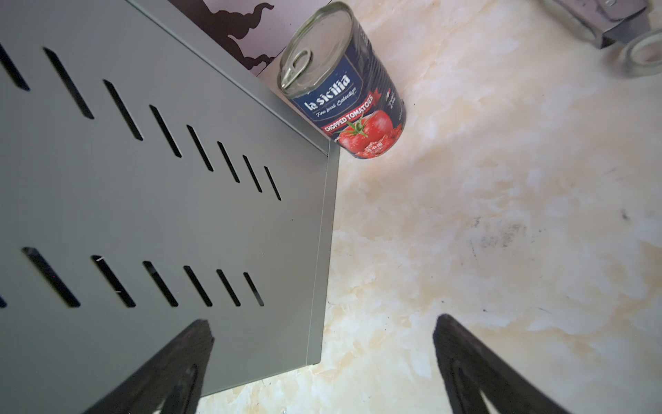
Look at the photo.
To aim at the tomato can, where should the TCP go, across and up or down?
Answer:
Right by 1.1 centimetres, up by 8.3 centimetres.
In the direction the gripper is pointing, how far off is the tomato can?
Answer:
11.6 centimetres.
